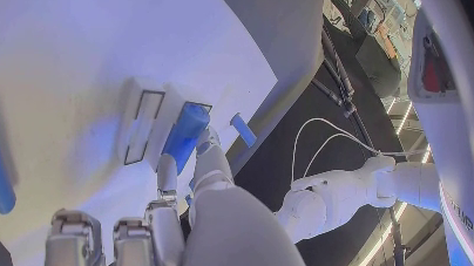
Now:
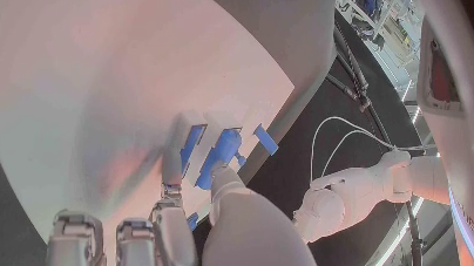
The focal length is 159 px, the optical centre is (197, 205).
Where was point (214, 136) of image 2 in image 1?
[174, 110]
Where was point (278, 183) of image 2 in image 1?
[259, 183]
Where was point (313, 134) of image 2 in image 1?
[296, 133]
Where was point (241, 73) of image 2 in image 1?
[211, 43]
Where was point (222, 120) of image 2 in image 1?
[186, 93]
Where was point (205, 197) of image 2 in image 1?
[178, 190]
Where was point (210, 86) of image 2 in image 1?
[172, 50]
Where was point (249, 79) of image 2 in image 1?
[222, 53]
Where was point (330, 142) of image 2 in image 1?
[313, 145]
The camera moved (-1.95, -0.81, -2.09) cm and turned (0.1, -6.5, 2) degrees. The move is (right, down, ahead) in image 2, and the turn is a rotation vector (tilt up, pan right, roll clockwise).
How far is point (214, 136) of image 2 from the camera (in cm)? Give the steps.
Same point in image 1: (174, 110)
Lens distortion: too large to triangulate
Depth ~ 13.1 cm
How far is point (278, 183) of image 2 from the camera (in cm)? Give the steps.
Same point in image 1: (259, 183)
Lens distortion: too large to triangulate
Depth ~ 73.0 cm
